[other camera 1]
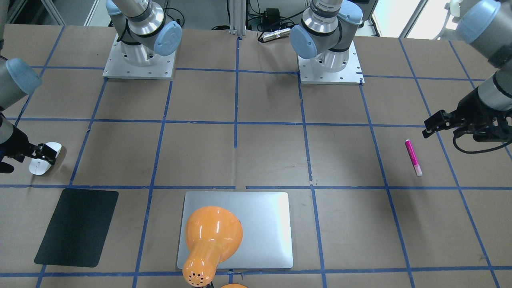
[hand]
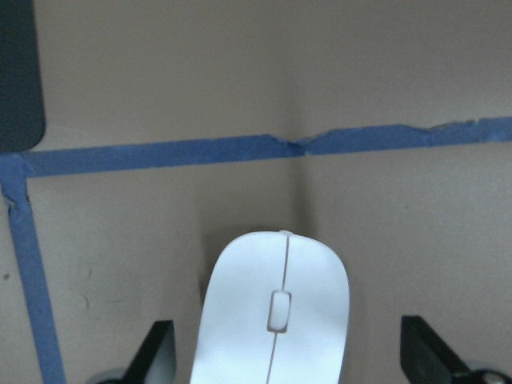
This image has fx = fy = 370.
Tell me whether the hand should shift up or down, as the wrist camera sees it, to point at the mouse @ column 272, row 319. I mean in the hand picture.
Up
